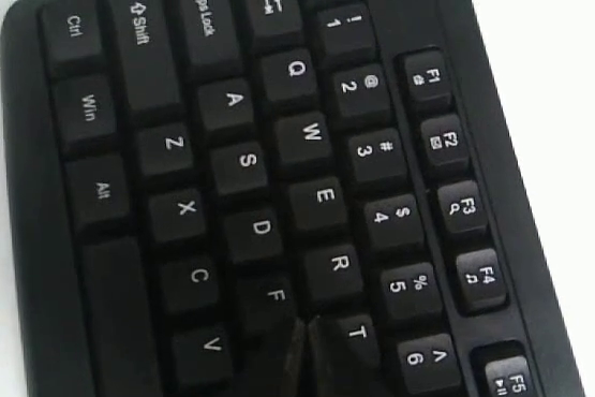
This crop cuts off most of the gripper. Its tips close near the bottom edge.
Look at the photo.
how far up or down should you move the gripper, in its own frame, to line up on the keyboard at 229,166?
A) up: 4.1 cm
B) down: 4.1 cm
A

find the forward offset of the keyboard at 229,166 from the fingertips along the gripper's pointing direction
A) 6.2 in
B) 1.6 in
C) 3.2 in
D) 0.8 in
B

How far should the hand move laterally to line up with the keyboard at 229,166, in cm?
left: 2.0 cm

